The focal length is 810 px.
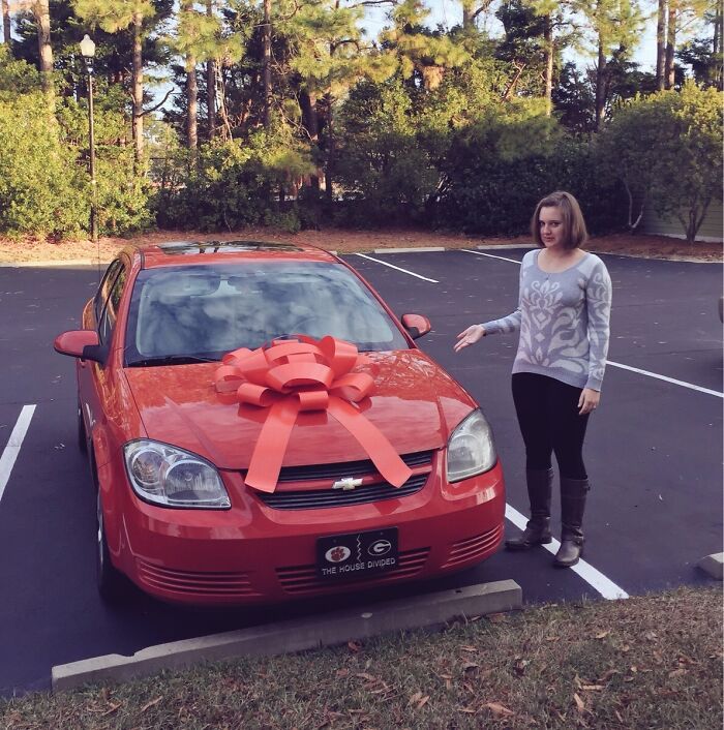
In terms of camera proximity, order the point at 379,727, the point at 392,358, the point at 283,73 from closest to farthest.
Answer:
the point at 379,727, the point at 392,358, the point at 283,73

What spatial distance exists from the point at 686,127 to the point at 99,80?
17.5 meters

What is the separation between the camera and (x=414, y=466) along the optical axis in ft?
10.7

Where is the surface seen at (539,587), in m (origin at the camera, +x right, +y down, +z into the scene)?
(0.83, 1.04, 3.79)

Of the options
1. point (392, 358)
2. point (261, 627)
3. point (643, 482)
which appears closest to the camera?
point (261, 627)

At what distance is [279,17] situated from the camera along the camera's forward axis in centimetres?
2564

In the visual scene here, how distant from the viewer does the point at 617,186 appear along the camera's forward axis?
24.8 metres

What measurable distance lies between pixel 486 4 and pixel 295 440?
2724 cm

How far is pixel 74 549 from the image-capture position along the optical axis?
13.9ft

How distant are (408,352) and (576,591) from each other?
57.4 inches

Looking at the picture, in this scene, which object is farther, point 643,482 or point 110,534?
point 643,482

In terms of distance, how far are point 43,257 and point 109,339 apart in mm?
16572

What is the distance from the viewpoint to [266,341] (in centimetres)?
413

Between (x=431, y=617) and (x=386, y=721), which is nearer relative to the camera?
(x=386, y=721)

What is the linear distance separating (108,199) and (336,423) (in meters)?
21.3

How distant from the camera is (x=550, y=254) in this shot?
154 inches

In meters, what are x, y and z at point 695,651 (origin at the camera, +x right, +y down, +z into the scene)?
(1.31, 1.13, 3.18)

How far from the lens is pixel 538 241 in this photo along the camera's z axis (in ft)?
12.9

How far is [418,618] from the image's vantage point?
11.1 ft

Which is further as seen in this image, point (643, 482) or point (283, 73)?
point (283, 73)

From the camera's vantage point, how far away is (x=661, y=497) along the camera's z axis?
4.88 m

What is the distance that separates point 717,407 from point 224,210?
19.6 m

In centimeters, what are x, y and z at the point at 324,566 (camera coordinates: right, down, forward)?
(-14, 76, 307)
